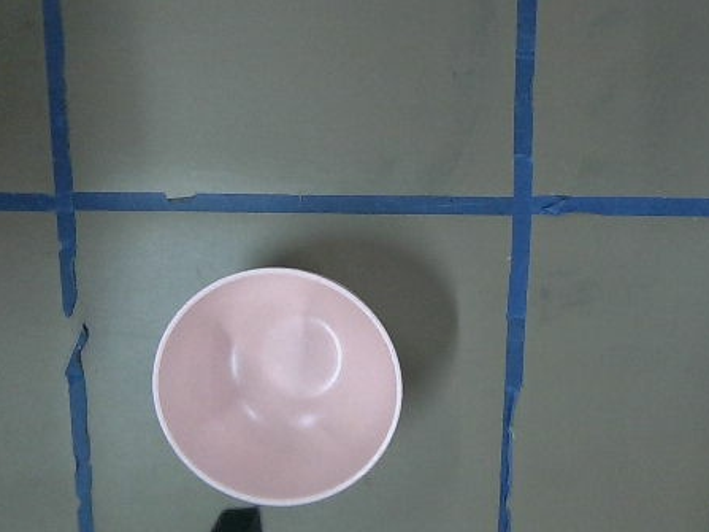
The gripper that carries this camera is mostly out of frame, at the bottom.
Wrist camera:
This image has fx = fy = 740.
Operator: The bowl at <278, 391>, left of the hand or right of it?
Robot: Left.
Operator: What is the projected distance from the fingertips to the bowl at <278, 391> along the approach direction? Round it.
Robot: Around 0.24 m.
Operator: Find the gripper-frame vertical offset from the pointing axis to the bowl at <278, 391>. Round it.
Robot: Down 0.04 m.
